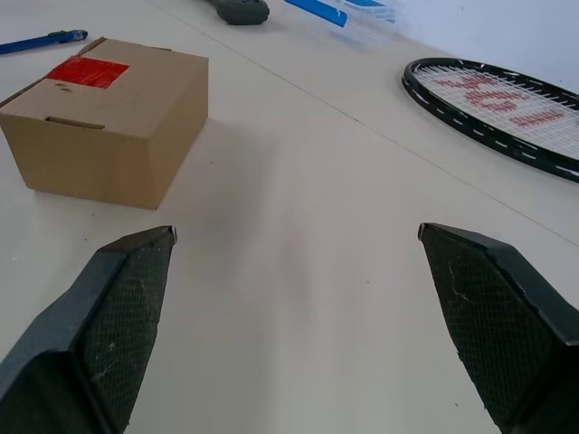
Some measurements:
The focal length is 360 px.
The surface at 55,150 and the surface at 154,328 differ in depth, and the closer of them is the surface at 154,328.
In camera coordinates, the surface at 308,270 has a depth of 21.8 cm.
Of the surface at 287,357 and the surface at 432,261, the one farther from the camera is the surface at 287,357.
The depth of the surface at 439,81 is 50.4 cm.
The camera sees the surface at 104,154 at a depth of 19.9 cm.
